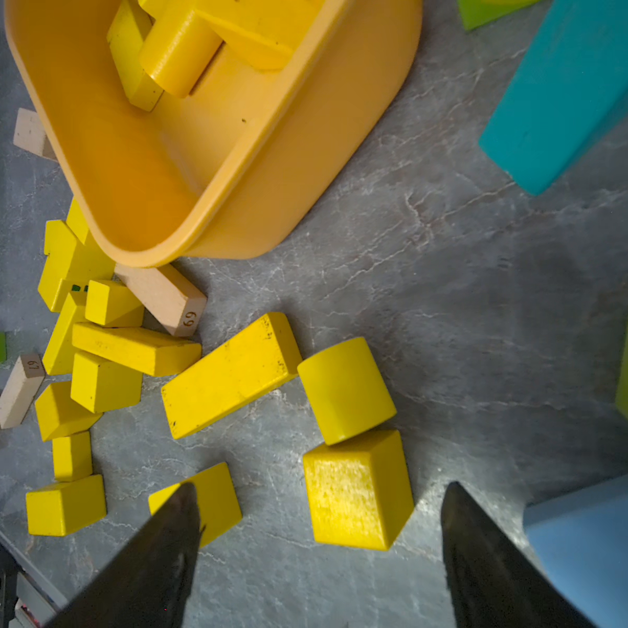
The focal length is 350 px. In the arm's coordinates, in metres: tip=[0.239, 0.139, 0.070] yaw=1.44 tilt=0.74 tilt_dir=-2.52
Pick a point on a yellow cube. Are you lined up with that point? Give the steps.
Yellow cube: at (358, 490)
Spot straight below the gripper: (363, 469)
Error right in the picture ≈ -0.002 m
Error up in the picture ≈ -0.007 m
Picture right, in the arm's axes = (cos(yaw), sin(yaw)) = (cos(1.44), sin(1.44)) = (0.130, 0.991)
Picture up, in the arm's axes = (-sin(yaw), cos(yaw)) = (-0.991, 0.130)
Move = error right × picture right + error up × picture up = -0.002 × (0.130, 0.991) + (-0.007) × (-0.991, 0.130) = (0.007, -0.003) m
Goal = tip + move = (0.239, 0.139) + (0.007, -0.003) = (0.246, 0.136) m
Length of the move = √(0.007² + (-0.003)²) = 0.008 m
Lined up (within 0.02 m)? 0.008 < 0.02, so yes
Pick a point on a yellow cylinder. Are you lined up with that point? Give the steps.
Yellow cylinder: at (346, 389)
Spot straight below the gripper: (363, 469)
Error right in the picture ≈ -0.008 m
Error up in the picture ≈ 0.024 m
Picture right, in the arm's axes = (cos(yaw), sin(yaw)) = (cos(1.44), sin(1.44)) = (0.130, 0.991)
Picture up, in the arm's axes = (-sin(yaw), cos(yaw)) = (-0.991, 0.130)
Move = error right × picture right + error up × picture up = -0.008 × (0.130, 0.991) + 0.024 × (-0.991, 0.130) = (-0.025, -0.005) m
Goal = tip + move = (0.239, 0.139) + (-0.025, -0.005) = (0.214, 0.134) m
Length of the move = √((-0.025)² + (-0.005)²) = 0.025 m
Lined up (within 0.02 m)? 0.025 ≥ 0.02, so no
